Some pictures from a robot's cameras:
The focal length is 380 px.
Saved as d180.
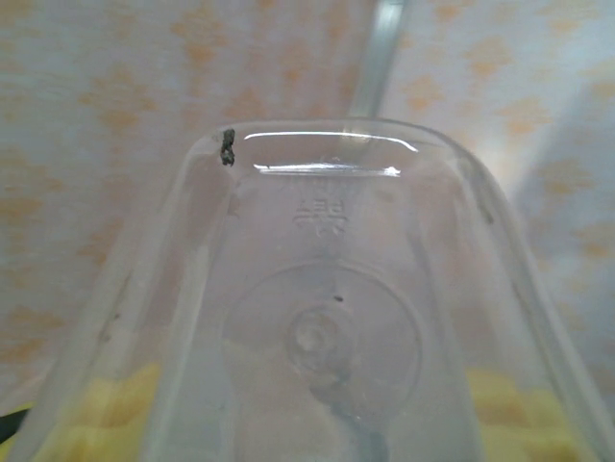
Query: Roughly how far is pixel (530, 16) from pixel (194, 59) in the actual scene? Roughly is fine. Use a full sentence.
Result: The distance of pixel (530, 16) from pixel (194, 59) is about 43 cm.
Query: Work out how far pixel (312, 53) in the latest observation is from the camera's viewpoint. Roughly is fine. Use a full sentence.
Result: The camera sees pixel (312, 53) in the latest observation at a depth of 46 cm.
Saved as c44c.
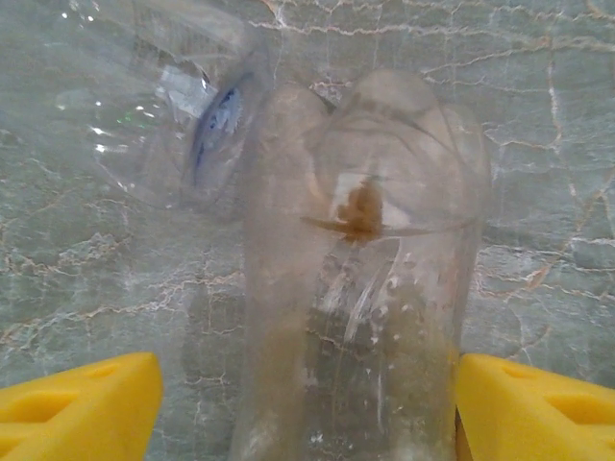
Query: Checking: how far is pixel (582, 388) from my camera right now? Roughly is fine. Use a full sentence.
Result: Measured from the camera, pixel (582, 388) is 7 cm away.
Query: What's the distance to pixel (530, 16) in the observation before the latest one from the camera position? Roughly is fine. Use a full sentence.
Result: The scene depth at pixel (530, 16) in the observation before the latest one is 47 cm.
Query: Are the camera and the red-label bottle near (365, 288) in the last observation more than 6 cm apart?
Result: Yes
